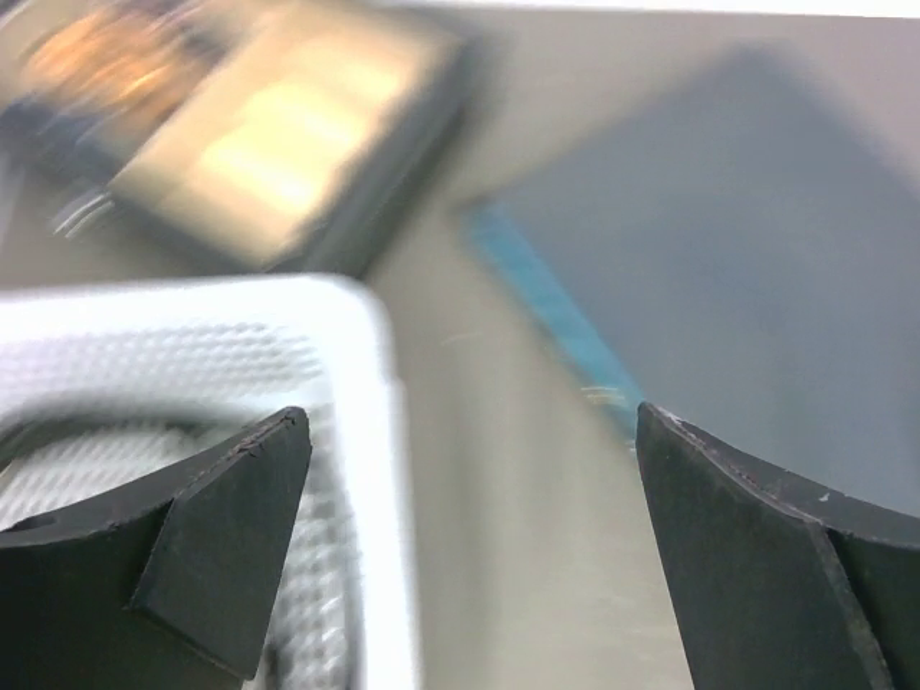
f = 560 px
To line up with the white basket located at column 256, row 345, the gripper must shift left.
